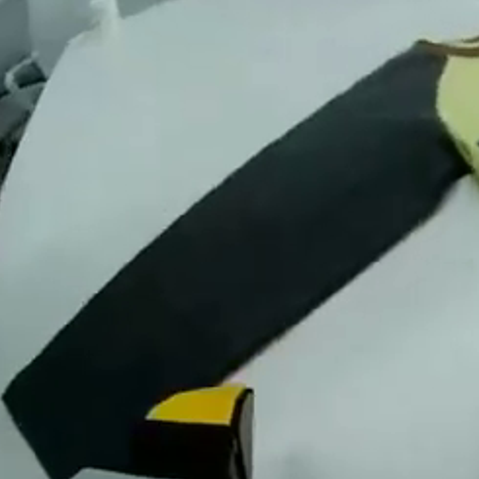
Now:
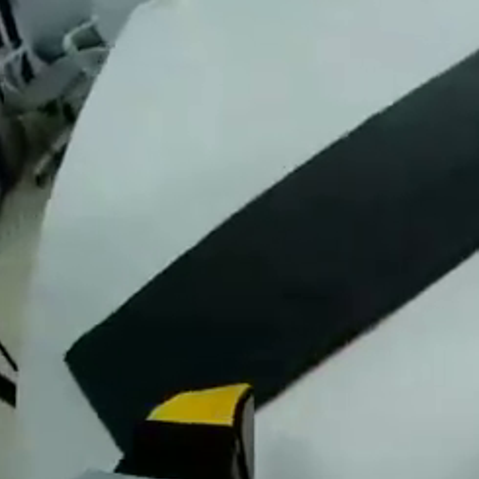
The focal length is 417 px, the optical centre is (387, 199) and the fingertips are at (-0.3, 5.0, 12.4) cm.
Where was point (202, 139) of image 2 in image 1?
[131, 169]
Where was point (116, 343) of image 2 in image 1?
[48, 381]
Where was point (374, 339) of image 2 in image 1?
[263, 363]
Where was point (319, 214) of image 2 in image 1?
[217, 244]
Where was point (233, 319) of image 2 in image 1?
[142, 351]
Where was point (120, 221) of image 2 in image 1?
[47, 262]
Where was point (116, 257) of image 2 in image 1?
[44, 297]
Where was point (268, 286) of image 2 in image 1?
[172, 316]
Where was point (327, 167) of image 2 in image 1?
[226, 197]
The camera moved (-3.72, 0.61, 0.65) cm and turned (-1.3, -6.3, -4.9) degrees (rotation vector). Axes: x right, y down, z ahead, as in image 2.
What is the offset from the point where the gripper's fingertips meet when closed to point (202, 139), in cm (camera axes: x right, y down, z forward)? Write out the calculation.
Same point in image 1: (131, 169)
Lens distortion: too large to triangulate
Depth ≈ 29.2 cm
Right of the camera ≈ -14.1 cm
Down from the camera ≈ -4.5 cm
Offset = (right, down, depth) - fingertips = (-14.1, -4.5, 29.2) - (-0.3, 5.0, 12.4) = (-13.8, -9.5, 16.8) cm
Is that point where the fingertips would close? no
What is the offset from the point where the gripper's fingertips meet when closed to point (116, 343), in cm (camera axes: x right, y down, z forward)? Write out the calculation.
Same point in image 1: (48, 381)
Lens distortion: too large to triangulate
Depth ≈ 16.4 cm
Right of the camera ≈ -13.4 cm
Down from the camera ≈ 7.1 cm
Offset = (right, down, depth) - fingertips = (-13.4, 7.1, 16.4) - (-0.3, 5.0, 12.4) = (-13.1, 2.1, 4.0) cm
Is that point where the fingertips would close? no
